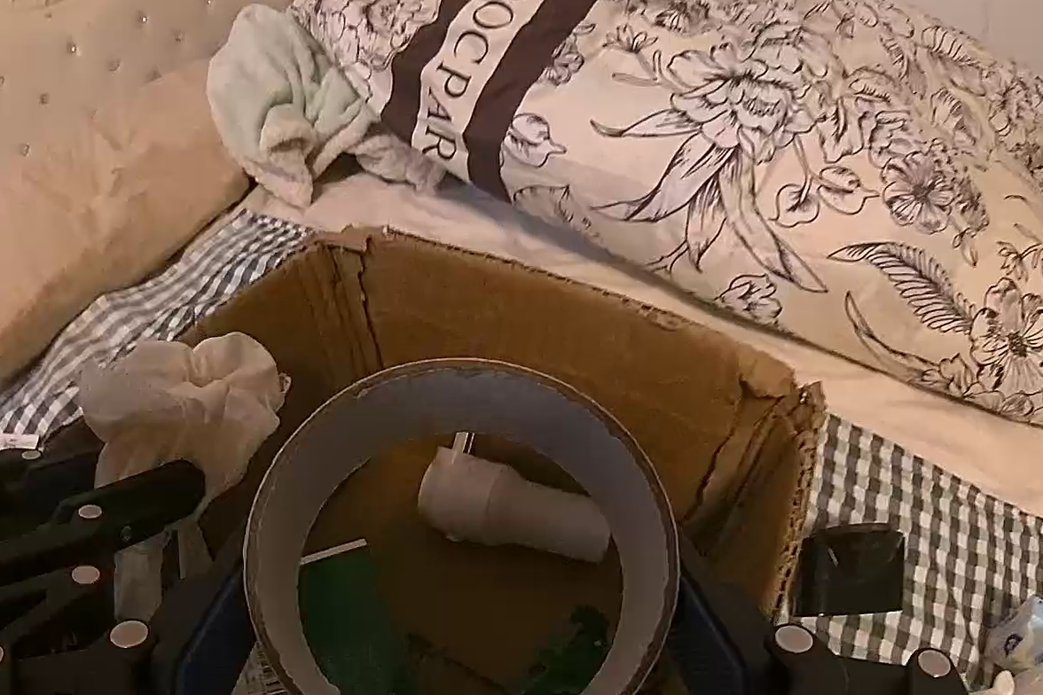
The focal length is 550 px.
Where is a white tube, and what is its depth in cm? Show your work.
Position in the image: (517, 506)
Opposite edges: (426, 468), (600, 561)
Size in the image = sqrt((600 - 426)^2 + (561 - 468)^2) = 197 px
Real size ≈ 9.7 cm
Depth = focal length * real size / size in the image = 550 * 9.7 / 197 = 27.1 cm
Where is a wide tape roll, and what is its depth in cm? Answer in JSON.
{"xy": [459, 573], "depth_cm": 27.2}
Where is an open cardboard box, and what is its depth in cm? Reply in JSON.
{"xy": [535, 324], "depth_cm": 21.8}
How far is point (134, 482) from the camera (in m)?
0.137
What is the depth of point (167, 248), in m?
0.506
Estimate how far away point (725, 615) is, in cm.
7.7
